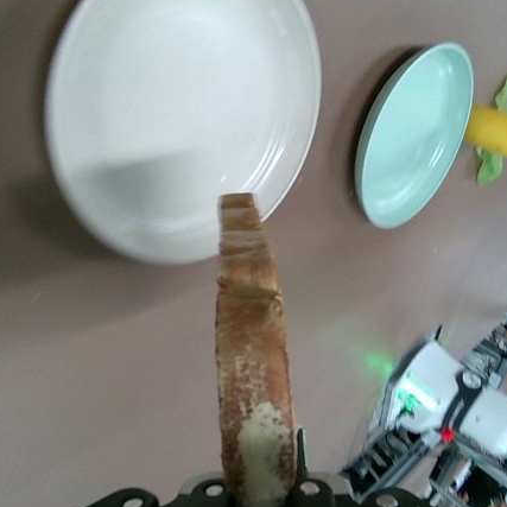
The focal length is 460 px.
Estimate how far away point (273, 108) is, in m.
0.356
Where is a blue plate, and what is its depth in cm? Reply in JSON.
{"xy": [411, 137], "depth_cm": 53.1}
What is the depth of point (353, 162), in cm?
48.2
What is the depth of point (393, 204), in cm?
56.2
